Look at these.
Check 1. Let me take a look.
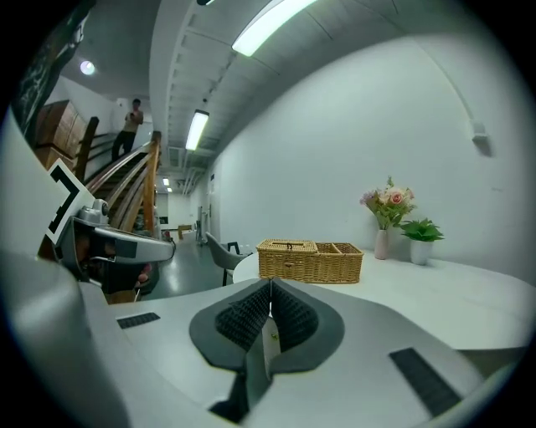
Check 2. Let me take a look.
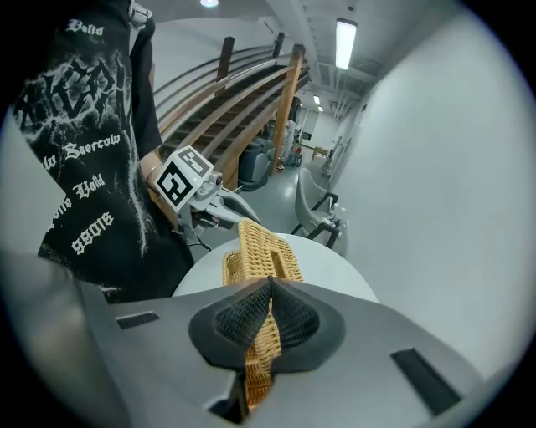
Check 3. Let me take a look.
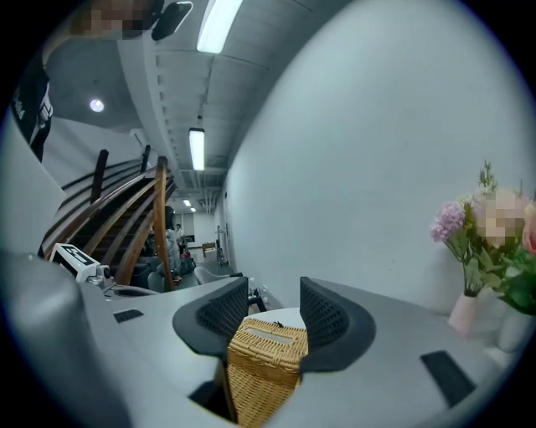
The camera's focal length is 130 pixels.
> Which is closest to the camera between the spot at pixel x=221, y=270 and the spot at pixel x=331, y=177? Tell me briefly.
The spot at pixel x=331, y=177 sits closer.
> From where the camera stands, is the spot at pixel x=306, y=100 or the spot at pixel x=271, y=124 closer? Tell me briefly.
It's the spot at pixel x=306, y=100.
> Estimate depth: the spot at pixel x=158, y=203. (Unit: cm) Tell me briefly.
I'd estimate 177.5 centimetres.
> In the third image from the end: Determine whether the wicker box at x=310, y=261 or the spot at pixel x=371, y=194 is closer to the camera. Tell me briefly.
I'd say the wicker box at x=310, y=261.
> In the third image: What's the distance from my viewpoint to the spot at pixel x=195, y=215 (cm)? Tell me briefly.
Its depth is about 412.3 centimetres.
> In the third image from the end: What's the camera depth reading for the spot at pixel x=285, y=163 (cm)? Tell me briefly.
Somewhere near 108.0 centimetres.
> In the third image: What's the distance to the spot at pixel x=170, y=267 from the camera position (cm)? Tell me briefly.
Depth: 211.1 centimetres.
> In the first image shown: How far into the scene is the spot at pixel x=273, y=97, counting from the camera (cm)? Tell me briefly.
It's roughly 119.2 centimetres from the lens.
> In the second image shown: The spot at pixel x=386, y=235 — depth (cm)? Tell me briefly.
51.5 centimetres or so.
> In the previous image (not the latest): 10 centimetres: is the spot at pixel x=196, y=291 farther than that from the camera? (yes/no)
yes
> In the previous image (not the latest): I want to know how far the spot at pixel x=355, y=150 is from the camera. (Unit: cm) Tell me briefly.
It's roughly 181.2 centimetres from the lens.
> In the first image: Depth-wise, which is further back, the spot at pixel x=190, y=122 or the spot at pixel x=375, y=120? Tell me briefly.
The spot at pixel x=190, y=122 is the farther one.
